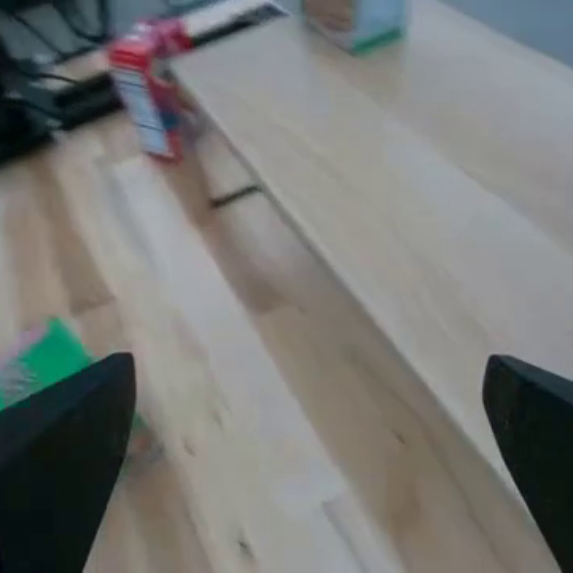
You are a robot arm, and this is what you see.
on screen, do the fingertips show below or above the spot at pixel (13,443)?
Above.
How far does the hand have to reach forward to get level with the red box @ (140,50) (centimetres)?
42 centimetres.
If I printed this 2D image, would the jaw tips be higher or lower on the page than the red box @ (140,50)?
Lower.
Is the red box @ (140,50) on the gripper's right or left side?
Left.
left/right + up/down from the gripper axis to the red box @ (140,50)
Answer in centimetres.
13 centimetres to the left; 10 centimetres up.
